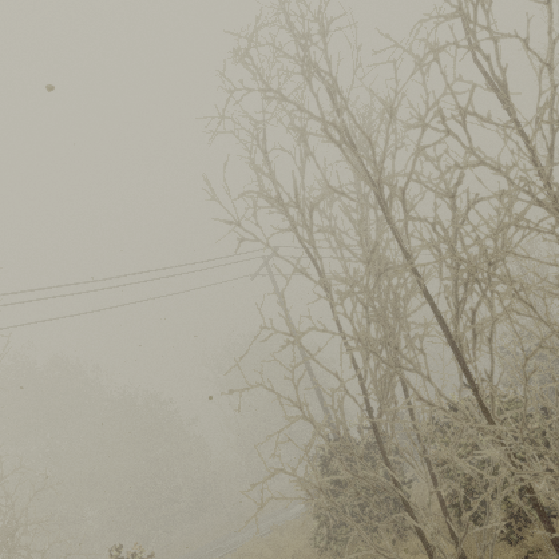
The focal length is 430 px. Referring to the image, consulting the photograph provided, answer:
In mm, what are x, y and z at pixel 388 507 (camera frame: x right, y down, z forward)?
(3360, 7127, 12747)

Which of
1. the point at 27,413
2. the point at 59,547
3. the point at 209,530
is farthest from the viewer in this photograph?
the point at 209,530

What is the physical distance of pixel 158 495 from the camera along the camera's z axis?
31.4 meters

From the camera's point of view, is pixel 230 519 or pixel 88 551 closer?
pixel 88 551

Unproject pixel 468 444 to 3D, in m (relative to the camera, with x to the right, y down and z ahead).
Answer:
(3.97, 3.53, 8.78)

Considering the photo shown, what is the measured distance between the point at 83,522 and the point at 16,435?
977cm

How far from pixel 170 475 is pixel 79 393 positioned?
10.4 metres

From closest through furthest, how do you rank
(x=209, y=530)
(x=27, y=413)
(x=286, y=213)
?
(x=286, y=213)
(x=27, y=413)
(x=209, y=530)

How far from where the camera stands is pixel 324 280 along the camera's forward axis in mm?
8091

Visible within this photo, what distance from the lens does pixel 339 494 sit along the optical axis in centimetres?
1232

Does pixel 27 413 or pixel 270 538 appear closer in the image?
pixel 270 538

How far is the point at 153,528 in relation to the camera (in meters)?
31.7

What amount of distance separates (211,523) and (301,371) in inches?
626

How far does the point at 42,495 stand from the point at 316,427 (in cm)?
2824

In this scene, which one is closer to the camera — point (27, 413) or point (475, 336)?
point (475, 336)

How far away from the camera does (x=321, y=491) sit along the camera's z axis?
700 cm

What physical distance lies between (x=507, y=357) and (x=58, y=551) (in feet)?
100

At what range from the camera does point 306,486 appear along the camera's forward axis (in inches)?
294

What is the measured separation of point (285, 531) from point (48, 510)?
18.8m
